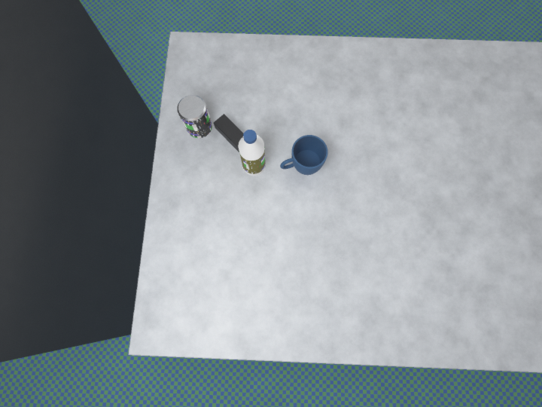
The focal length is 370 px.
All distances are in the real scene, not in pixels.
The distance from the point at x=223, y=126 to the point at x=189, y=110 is 0.109 m.
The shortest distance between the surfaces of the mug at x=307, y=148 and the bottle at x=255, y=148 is 0.042 m.
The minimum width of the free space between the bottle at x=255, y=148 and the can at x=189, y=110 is 0.126 m.
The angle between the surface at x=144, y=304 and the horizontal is 0 deg.
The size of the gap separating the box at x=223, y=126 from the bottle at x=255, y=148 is 0.021 m.
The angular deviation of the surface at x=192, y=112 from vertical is 90 deg.
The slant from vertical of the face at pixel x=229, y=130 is 90 deg.
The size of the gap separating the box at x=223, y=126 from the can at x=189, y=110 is 0.007 m.
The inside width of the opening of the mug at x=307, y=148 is 0.084 m.
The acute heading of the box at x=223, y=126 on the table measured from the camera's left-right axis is 47 deg.
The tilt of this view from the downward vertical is 15 deg.
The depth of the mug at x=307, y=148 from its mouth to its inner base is 0.071 m.
